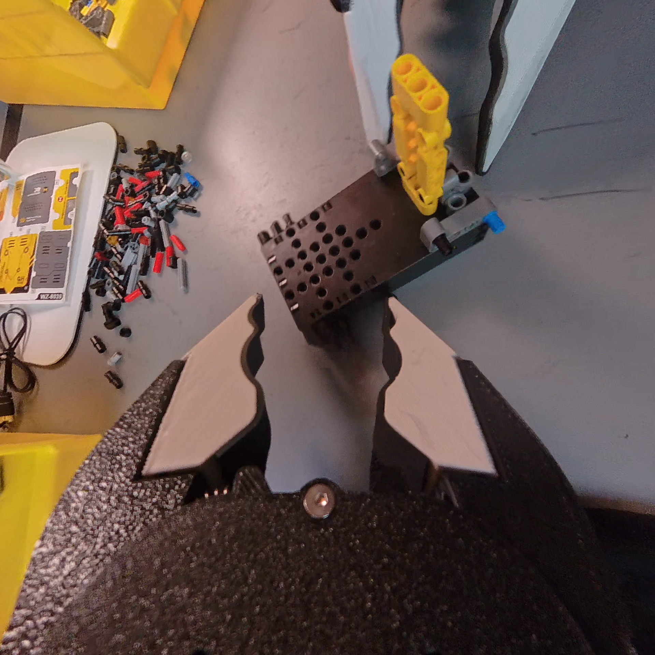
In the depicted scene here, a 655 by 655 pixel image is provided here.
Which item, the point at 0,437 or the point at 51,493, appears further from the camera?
the point at 0,437

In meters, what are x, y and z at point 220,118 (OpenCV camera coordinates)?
(-0.084, -0.164, 0.216)

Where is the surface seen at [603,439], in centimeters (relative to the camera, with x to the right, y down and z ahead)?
(11.8, 4.8, 11.7)

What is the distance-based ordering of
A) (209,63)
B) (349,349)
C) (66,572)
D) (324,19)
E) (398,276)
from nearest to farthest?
(66,572), (398,276), (349,349), (324,19), (209,63)

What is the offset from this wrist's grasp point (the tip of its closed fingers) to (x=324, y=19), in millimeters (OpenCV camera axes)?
(-2, -207, 45)

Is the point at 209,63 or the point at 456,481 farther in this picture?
the point at 209,63

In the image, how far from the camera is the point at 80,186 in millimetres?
247

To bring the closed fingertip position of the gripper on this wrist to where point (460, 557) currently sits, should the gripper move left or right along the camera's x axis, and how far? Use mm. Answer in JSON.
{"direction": "right", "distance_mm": 22}

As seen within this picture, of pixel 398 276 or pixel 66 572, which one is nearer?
pixel 66 572

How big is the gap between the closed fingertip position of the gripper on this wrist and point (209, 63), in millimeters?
239

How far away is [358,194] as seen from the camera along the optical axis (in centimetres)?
14.2

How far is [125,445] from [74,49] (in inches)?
11.12

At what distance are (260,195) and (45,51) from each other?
0.194m

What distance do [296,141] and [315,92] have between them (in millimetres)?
37

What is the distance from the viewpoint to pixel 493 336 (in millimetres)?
136

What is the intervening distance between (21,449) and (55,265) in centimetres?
17.4

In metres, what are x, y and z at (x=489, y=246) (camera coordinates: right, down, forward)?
(0.084, -0.042, 0.143)

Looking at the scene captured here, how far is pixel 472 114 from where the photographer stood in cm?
15.5

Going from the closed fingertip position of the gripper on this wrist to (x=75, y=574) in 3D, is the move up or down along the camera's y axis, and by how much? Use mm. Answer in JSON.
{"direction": "down", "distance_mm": 56}

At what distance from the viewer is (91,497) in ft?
0.184

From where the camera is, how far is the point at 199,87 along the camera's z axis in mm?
228

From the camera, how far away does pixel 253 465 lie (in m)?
0.075

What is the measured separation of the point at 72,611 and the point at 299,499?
0.036 meters

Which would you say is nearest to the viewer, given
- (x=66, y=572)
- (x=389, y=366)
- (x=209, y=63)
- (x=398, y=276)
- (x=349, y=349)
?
(x=66, y=572)

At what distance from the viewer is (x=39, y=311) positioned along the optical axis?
243 millimetres

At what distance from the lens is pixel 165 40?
20.6 cm

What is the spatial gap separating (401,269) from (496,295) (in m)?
0.052
